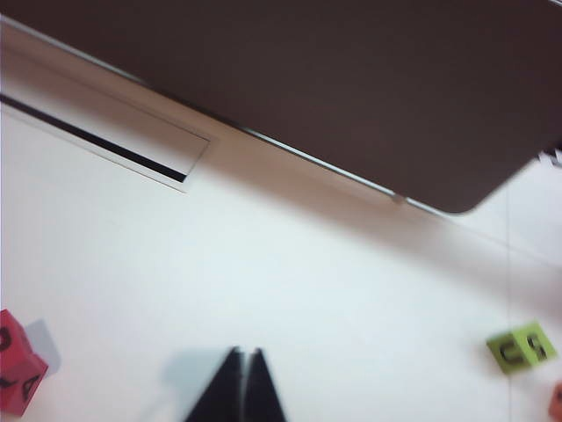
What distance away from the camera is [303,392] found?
0.457 metres

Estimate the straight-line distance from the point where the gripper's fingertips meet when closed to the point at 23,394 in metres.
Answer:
0.379

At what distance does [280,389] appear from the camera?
452 mm

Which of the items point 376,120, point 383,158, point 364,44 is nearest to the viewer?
point 364,44

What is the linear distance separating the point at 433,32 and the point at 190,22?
284mm

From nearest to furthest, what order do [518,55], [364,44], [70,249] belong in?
[518,55], [364,44], [70,249]

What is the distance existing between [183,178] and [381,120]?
28.4 centimetres

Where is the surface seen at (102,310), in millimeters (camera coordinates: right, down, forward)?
(-205, 113, 448)

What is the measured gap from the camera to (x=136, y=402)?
0.410 meters

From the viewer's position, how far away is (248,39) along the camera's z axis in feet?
1.595

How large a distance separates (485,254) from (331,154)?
0.297m

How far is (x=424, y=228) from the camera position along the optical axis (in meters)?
0.638

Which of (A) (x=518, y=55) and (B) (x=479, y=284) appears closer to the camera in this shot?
(A) (x=518, y=55)

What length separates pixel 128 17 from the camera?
0.519m

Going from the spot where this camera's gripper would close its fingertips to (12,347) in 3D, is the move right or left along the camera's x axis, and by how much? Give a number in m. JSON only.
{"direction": "left", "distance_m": 0.212}

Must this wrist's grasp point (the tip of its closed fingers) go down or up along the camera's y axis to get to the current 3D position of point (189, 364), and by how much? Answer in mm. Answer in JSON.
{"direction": "down", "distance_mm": 133}

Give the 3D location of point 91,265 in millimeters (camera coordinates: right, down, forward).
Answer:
(-228, 66, 471)

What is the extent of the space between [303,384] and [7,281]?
0.348 m

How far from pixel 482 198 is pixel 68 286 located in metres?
0.551

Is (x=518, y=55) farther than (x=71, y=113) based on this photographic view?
No

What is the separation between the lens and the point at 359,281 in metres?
0.554

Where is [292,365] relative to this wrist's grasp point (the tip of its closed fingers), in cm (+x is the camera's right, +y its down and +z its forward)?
(1.7, 14.5, 37.4)

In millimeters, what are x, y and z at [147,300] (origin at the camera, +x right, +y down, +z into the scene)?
(-161, 105, 467)

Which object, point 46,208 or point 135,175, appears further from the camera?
point 135,175

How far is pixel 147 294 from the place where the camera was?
46.9cm

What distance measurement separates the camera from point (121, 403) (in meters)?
0.406

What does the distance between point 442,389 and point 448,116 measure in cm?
33.6
